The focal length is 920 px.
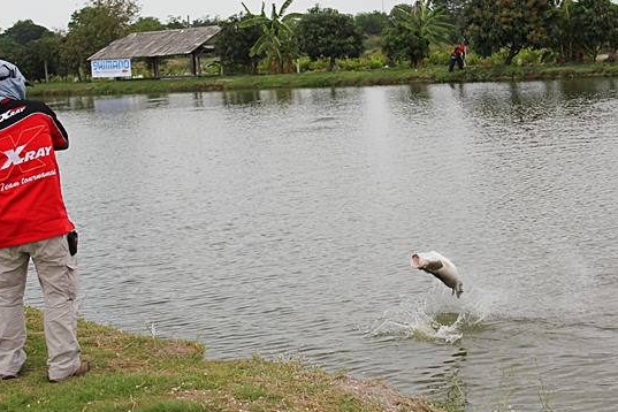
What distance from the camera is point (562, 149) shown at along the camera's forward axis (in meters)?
22.9

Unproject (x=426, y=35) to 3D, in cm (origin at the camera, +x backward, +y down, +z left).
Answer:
(-6177, -1153, -792)

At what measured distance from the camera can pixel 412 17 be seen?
6186cm

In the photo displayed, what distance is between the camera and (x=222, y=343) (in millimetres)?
9807

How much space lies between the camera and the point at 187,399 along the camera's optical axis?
5.99m

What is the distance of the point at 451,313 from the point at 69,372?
16.2ft

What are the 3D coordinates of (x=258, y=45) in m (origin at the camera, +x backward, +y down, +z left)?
(-68.48, -12.01, 3.78)

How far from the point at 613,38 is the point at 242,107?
873 inches

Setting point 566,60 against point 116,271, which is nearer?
point 116,271

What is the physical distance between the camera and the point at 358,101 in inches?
1786

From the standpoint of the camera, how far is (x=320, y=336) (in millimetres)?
9906

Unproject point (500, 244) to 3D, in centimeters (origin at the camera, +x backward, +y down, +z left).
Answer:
(-1351, 56, -280)

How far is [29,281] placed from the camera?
13.1 meters

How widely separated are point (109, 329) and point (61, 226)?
317 cm

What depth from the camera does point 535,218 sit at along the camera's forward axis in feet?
49.5

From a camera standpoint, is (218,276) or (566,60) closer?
(218,276)

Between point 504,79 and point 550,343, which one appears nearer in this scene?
point 550,343

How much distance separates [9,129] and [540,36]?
5072cm

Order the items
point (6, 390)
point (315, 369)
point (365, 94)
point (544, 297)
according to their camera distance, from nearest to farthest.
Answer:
point (6, 390) < point (315, 369) < point (544, 297) < point (365, 94)

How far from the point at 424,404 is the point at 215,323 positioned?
406 centimetres

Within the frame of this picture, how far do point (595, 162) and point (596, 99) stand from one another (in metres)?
17.0

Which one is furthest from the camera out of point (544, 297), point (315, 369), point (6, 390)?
point (544, 297)

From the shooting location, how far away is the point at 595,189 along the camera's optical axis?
680 inches
